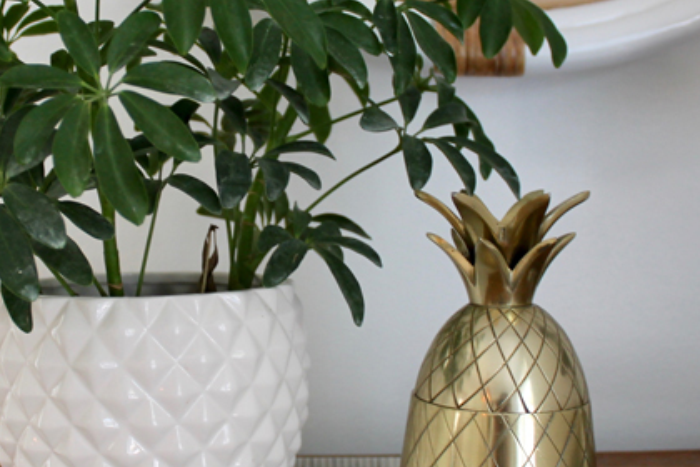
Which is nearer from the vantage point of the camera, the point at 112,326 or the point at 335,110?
the point at 112,326

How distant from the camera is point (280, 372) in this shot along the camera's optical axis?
2.15 feet

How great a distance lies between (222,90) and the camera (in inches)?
21.8

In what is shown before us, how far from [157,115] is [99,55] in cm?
6

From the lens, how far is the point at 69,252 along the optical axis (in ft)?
1.79

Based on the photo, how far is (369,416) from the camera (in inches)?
38.5

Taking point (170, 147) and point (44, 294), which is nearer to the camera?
point (170, 147)

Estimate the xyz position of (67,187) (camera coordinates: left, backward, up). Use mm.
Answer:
(148, -453, 24)

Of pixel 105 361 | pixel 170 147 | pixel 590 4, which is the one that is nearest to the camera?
pixel 170 147

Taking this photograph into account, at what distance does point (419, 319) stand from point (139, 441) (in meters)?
0.44

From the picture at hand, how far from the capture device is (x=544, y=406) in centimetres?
60

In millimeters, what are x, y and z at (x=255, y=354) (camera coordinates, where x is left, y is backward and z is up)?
(68, -635, -86)

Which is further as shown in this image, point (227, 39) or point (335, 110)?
point (335, 110)

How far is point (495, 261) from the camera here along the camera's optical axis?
0.61 m

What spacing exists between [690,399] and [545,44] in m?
0.41

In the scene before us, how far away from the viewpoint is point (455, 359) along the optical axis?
24.2 inches

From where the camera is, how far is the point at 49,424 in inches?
23.6

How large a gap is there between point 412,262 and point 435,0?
331 mm

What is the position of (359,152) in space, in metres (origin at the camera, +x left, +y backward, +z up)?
(-0.01, -0.94, 0.09)

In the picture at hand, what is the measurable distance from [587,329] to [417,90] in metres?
0.41

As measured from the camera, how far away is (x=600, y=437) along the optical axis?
1001 millimetres

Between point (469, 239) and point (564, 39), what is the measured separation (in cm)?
29

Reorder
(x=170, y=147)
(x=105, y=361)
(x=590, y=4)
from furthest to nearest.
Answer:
(x=590, y=4)
(x=105, y=361)
(x=170, y=147)
